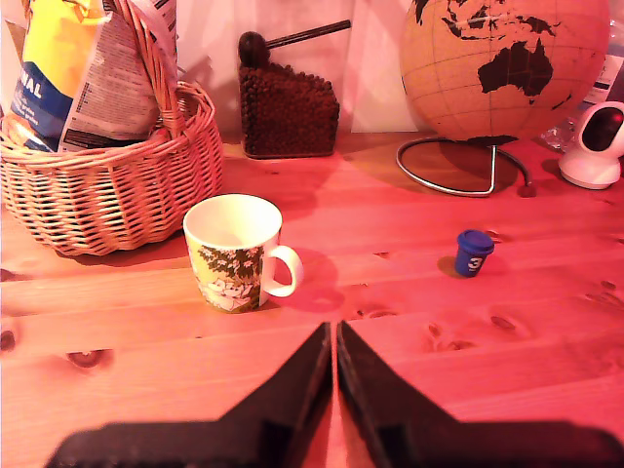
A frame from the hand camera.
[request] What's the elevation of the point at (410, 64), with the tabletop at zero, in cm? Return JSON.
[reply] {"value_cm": 15.1}
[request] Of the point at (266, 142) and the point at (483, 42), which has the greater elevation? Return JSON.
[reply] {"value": "point at (483, 42)"}
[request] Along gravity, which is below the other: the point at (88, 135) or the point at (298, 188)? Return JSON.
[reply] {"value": "point at (298, 188)"}
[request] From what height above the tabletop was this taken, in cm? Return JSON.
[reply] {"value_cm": 29.8}
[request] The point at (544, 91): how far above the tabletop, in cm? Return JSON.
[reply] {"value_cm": 15.2}
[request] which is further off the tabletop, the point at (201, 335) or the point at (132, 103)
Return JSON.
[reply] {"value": "point at (132, 103)"}
